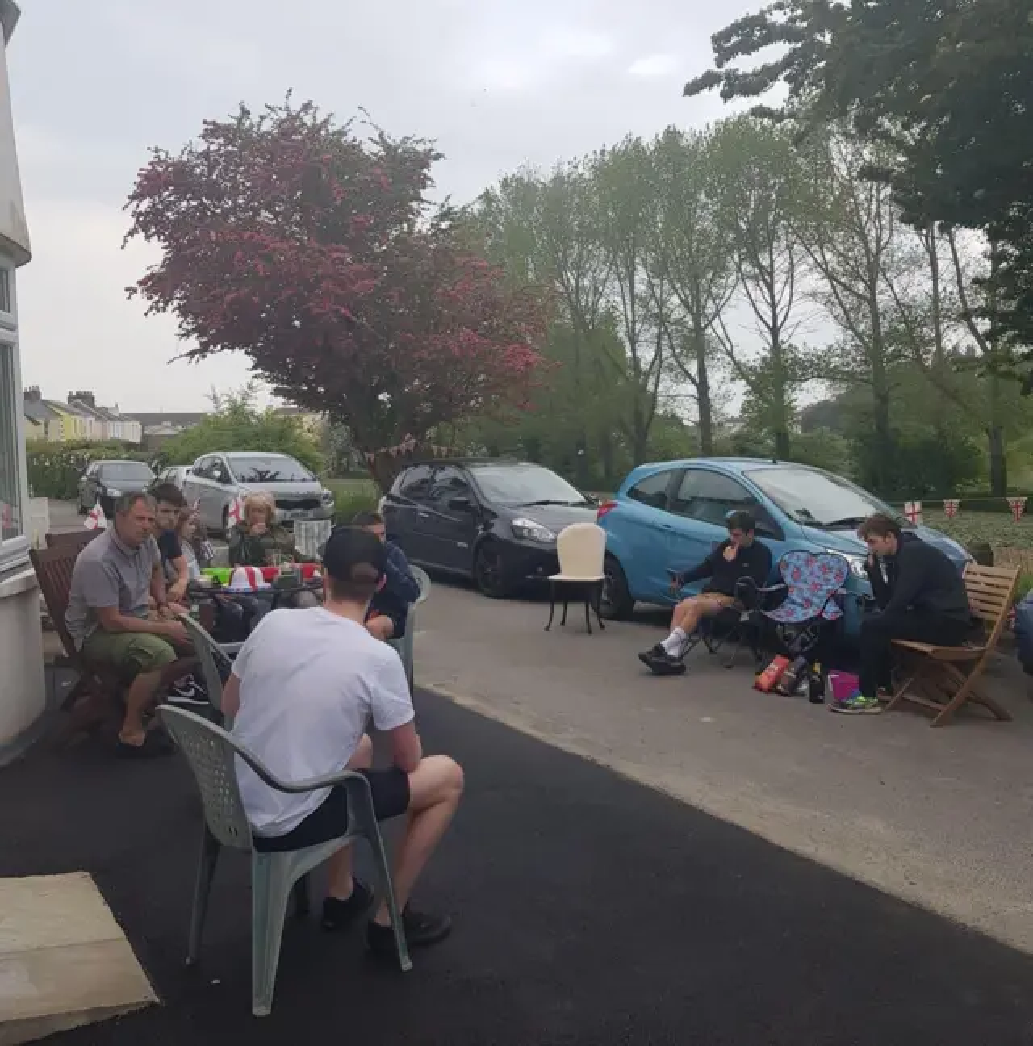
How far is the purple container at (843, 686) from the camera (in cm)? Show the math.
Edges: (828, 686), (858, 686)
Real span ≈ 20.9 cm
Apparent span = 858 - 828 = 30 px
Focal length ≈ 1150 px
Distance = focal length * real span / apparent span = 1150 * 20.9 / 30 = 801.2 cm
